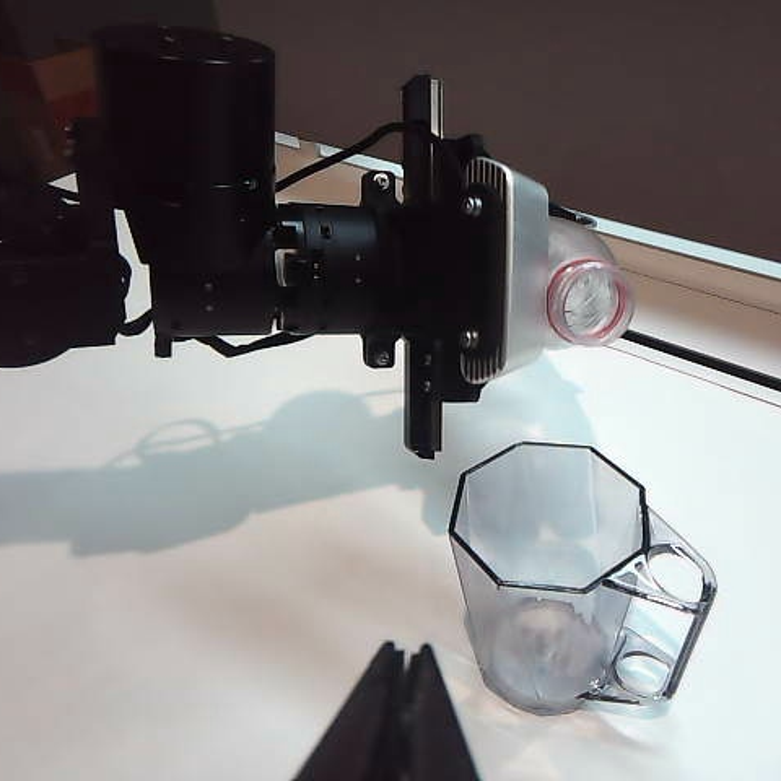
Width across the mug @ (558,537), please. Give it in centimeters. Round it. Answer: about 9 centimeters
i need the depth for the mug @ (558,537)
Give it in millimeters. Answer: about 356 millimeters
